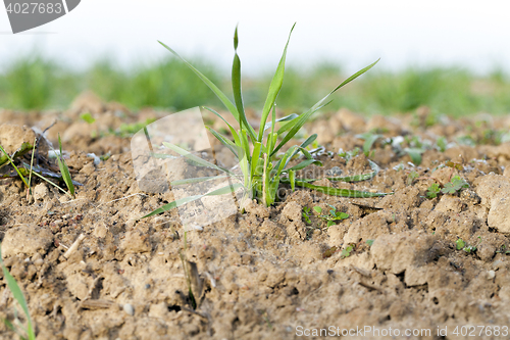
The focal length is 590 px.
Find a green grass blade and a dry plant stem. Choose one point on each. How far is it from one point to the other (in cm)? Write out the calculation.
Green grass blade: pixel (274, 88), depth ≈ 42.3 cm
Dry plant stem: pixel (30, 173), depth ≈ 46.1 cm
Offset in the image plane ≈ 19.9 cm
Depth offset = 46.1 − 42.3 = 3.8 cm
Total distance = √(offset in the image plane² + depth offset²) = √(19.9² + 3.8²) = 20.3 cm
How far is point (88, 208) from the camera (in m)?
0.450
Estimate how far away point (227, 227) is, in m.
0.426
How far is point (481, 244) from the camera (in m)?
0.418
